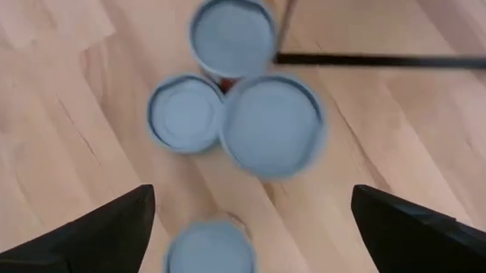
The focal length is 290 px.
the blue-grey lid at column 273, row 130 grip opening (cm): 6
